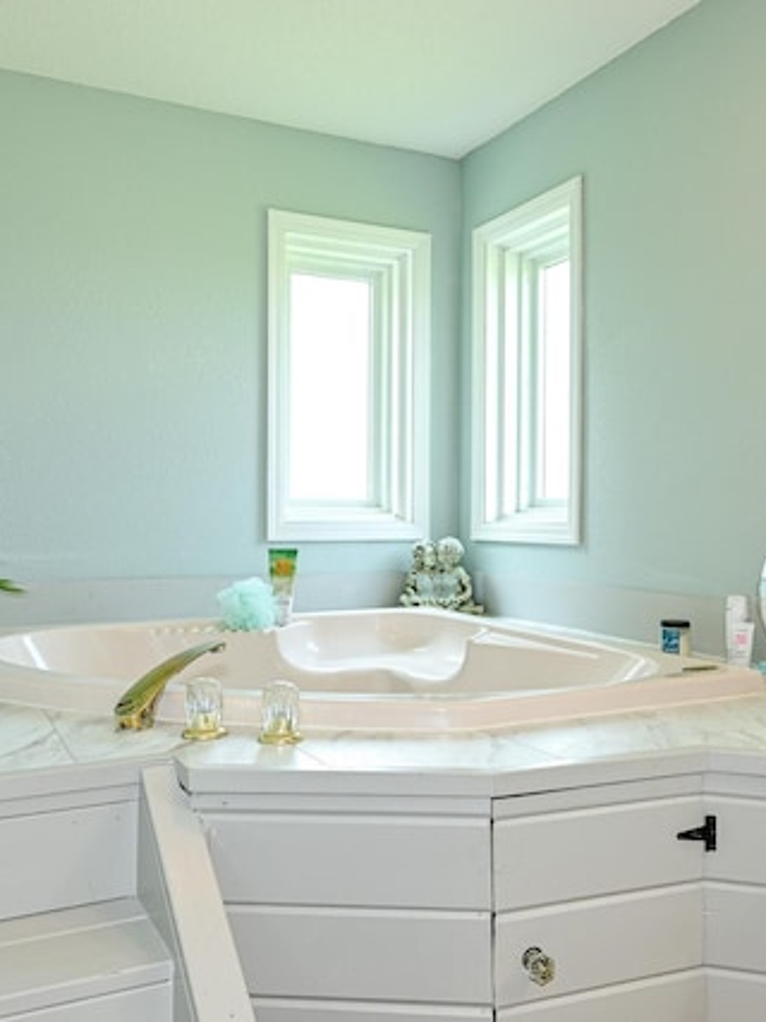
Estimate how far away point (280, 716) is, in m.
1.49
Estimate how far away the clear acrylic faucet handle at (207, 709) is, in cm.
153.6
